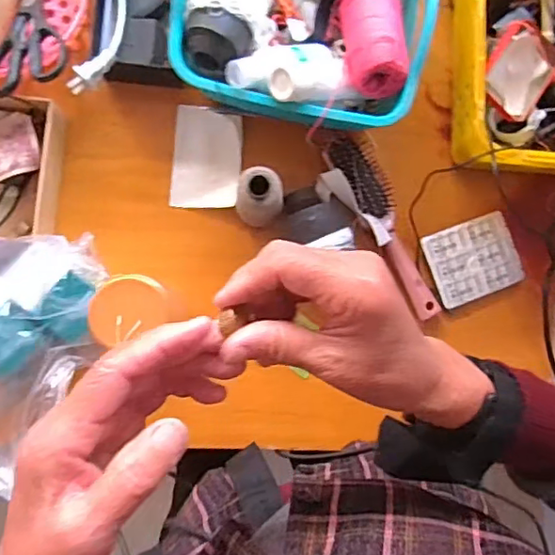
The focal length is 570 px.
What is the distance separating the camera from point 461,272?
62.9 cm

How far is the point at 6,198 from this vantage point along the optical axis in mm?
608

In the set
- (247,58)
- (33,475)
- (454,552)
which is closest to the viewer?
(33,475)

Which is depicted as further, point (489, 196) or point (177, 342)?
point (489, 196)

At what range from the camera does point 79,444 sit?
258 millimetres

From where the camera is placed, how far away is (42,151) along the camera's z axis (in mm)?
582

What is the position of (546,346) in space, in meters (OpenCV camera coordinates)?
(0.313, 0.078, 0.632)

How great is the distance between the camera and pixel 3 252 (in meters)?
0.544

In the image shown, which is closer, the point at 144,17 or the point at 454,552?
the point at 454,552

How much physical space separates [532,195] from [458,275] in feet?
0.408

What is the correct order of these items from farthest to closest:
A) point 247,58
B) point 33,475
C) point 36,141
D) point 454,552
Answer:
point 36,141, point 247,58, point 454,552, point 33,475

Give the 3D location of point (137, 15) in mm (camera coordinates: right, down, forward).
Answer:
(-147, -285, 622)

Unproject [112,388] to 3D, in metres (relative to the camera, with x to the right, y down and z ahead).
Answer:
(-0.071, 0.048, 0.261)

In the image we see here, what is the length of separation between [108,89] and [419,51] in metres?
0.333

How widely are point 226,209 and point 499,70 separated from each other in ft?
1.079

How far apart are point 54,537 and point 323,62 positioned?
0.473 meters

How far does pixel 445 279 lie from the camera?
0.629 m

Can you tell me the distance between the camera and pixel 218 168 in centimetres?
63.0

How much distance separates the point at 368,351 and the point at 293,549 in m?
0.130

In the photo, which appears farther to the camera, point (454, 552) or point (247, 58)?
point (247, 58)

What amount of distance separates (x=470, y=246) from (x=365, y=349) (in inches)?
15.75

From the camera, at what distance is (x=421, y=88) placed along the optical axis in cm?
65.5

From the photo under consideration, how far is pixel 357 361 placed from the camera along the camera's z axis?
0.917ft
